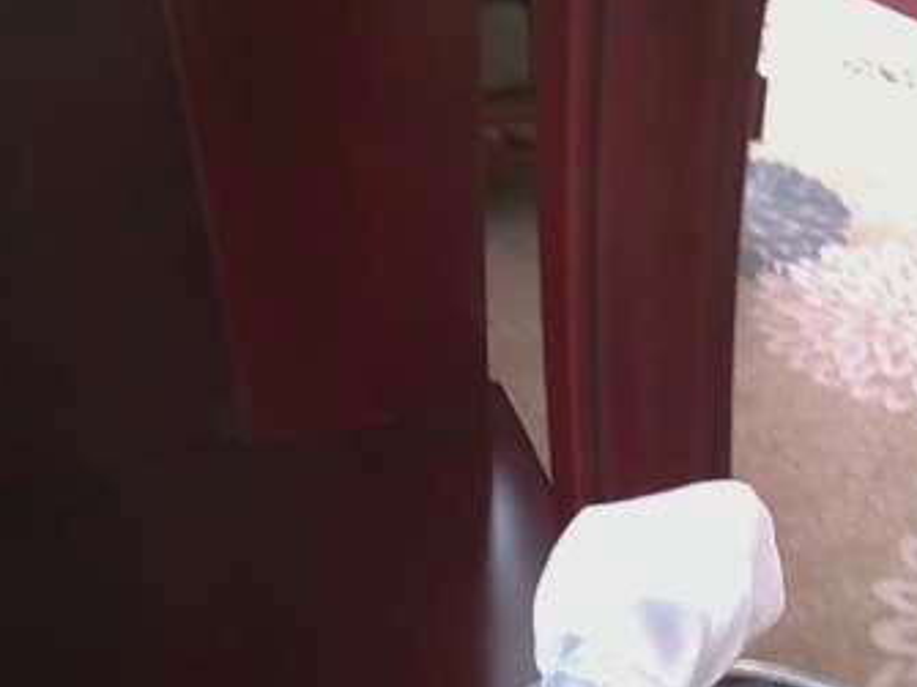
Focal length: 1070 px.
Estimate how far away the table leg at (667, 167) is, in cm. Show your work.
True size ≈ 7.0 cm
Opposite edges: (538, 163), (746, 170)
Size in pixels = √((746 − 538)² + (170 − 163)²) = 208 px
Depth = focal length × true size / size in pixels = 1070 × 7.0 / 208 = 36.0 cm
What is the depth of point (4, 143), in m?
0.59
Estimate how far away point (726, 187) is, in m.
0.36
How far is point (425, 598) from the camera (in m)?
0.65
